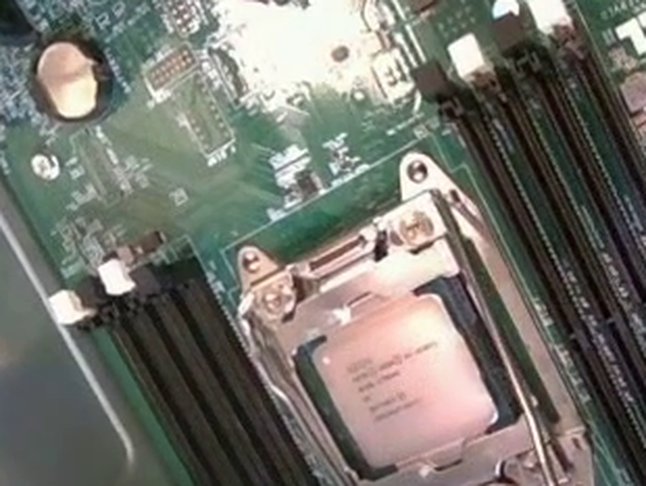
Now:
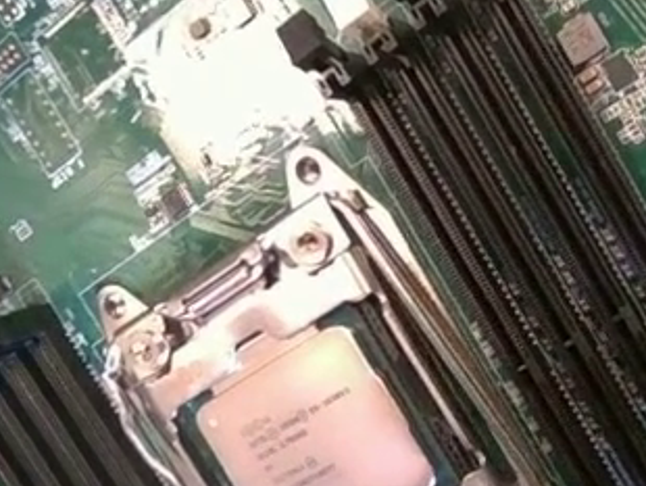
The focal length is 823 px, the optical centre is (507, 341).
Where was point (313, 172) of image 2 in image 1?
[421, 172]
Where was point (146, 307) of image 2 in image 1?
[278, 266]
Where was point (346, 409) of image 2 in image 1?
[432, 358]
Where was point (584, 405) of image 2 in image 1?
[616, 368]
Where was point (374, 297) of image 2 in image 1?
[461, 274]
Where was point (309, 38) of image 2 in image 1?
[436, 80]
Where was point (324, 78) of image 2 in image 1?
[443, 108]
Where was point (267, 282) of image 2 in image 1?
[378, 255]
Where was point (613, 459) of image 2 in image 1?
[635, 410]
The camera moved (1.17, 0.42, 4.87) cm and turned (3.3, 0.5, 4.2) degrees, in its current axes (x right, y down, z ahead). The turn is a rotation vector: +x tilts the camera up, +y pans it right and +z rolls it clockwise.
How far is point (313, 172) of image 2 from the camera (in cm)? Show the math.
Match in image 1: (421, 172)
Lens distortion: small
With the camera's turn undone = (421, 172) rotated by (-3.3, -0.5, -4.2) degrees = (404, 228)
Shift in x = 404 - 313 = 91 px
Pixels from centre = 404 - 507 = -103 px
Depth = (focal length * move right - pixels from centre * move ahead) / shift = (823 * 1.17 - (-103) * 4.87) / 91 = (962.91 - (-501.61)) / 91 = 1464.52 / 91 = 16.1 cm
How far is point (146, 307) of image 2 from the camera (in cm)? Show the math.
Match in image 1: (278, 266)
Lens distortion: small
With the camera's turn undone = (278, 266) rotated by (-3.3, -0.5, -4.2) degrees = (268, 331)
Shift in x = 268 - 146 = 122 px
Pixels from centre = 268 - 507 = -239 px
Depth = (focal length * move right - pixels from centre * move ahead) / shift = (823 * 1.17 - (-239) * 4.87) / 122 = (962.91 - (-1163.93)) / 122 = 2126.84 / 122 = 17.4 cm
